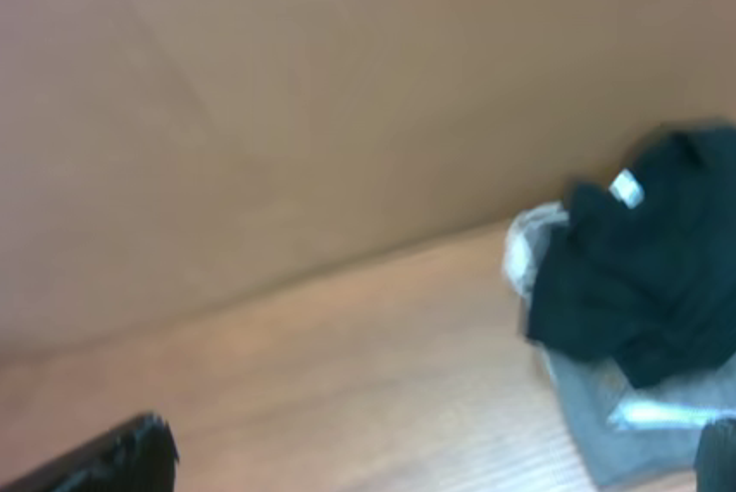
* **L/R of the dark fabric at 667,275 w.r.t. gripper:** Right.
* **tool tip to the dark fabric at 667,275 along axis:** 14.1 inches.
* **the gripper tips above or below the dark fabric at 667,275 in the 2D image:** Below.
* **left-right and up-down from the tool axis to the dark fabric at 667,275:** 7.9 inches to the right, 6.2 inches down.
